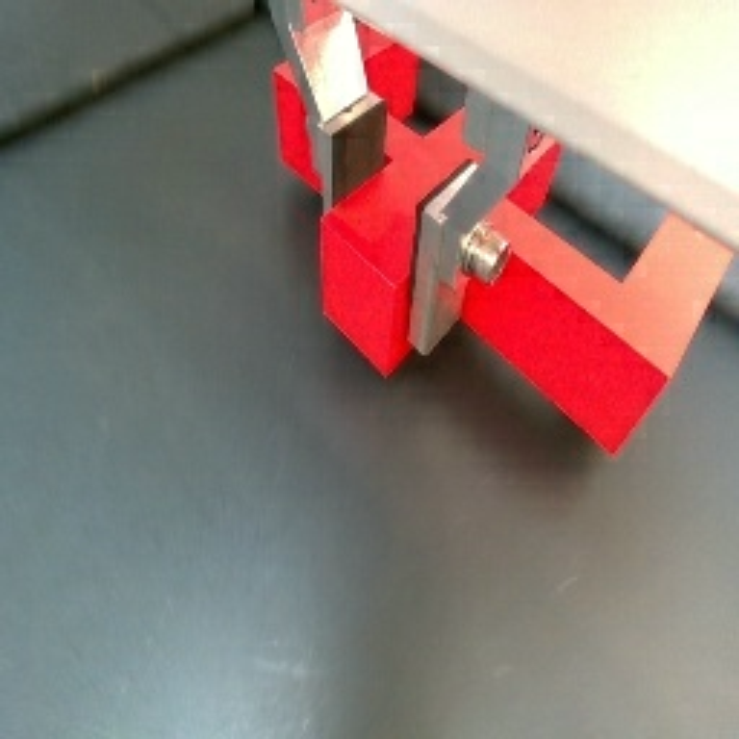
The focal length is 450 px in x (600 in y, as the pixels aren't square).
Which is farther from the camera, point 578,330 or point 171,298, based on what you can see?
point 171,298

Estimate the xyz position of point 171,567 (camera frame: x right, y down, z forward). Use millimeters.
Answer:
(-52, 40, 124)

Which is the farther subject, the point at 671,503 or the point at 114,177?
the point at 114,177

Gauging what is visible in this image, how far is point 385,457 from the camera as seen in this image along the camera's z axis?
14.4 centimetres

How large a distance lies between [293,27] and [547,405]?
120 millimetres

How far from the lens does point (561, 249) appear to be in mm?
145

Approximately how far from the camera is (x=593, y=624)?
12.4cm

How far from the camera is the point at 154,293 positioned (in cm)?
17.0

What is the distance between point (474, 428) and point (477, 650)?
53mm

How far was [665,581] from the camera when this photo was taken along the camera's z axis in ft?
0.428

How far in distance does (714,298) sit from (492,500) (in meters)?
0.120

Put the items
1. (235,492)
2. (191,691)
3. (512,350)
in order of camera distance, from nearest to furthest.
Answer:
(191,691), (235,492), (512,350)

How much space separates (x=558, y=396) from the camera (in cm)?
15.1

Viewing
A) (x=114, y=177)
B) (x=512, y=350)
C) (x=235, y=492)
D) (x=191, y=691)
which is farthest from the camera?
(x=114, y=177)

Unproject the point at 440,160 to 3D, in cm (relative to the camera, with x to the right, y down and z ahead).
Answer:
(2.9, -5.8, 16.5)

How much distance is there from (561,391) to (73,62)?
0.242 meters

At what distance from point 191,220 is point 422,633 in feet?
0.492

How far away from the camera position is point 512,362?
158 millimetres

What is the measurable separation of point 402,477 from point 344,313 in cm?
4.8

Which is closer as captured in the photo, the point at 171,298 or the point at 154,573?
the point at 154,573

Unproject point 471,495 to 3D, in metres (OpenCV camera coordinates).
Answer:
(0.034, 0.028, 0.140)

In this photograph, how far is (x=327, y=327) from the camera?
0.547 feet

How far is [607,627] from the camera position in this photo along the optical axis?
0.123 metres
